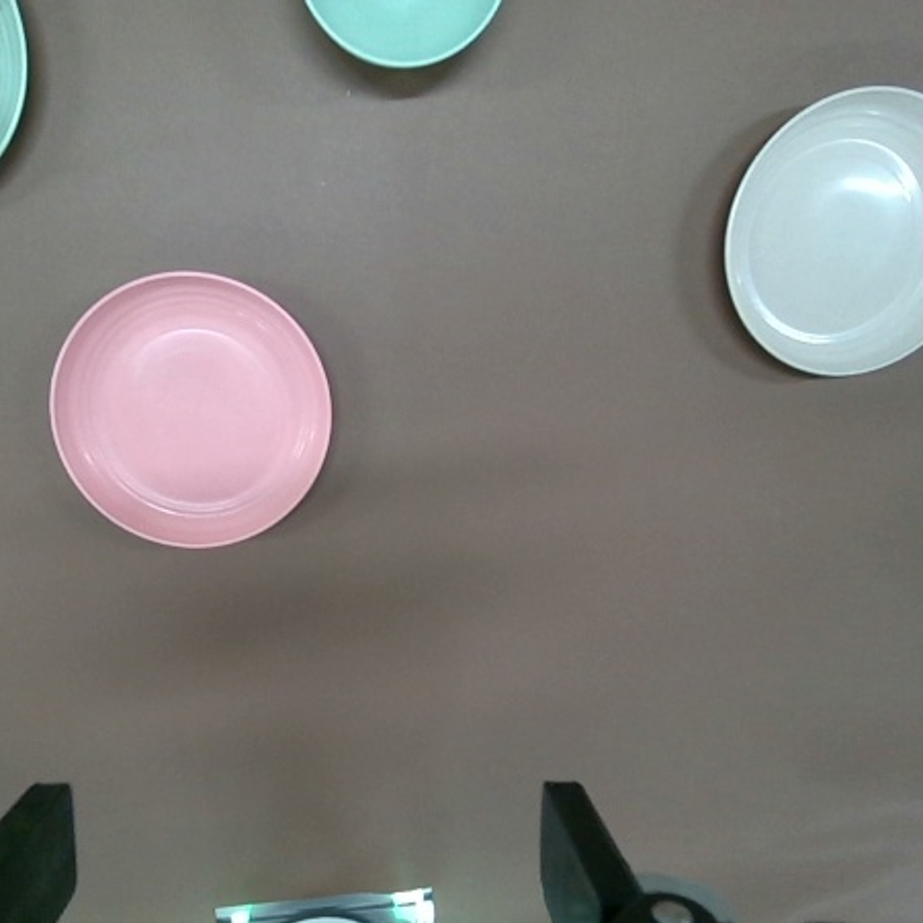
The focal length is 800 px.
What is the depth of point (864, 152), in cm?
55.7
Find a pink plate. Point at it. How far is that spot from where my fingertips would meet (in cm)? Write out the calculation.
Where the fingertips would meet: pixel (310, 799), depth: about 16.4 cm
Pink plate: pixel (193, 410), depth: about 58.4 cm
Ahead = object depth - fingertip depth = 58.4 - 16.4 = 42.0 cm
Right of the fingertips: about -11.3 cm
Down from the fingertips: about -12.8 cm
Straight-line distance = sqrt(ahead^2 + right^2 + down^2) = sqrt(42.0^2 + (-11.3)^2 + (-12.8)^2) = 45.3 cm
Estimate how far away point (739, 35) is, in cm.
54.2
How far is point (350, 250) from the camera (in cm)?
56.5
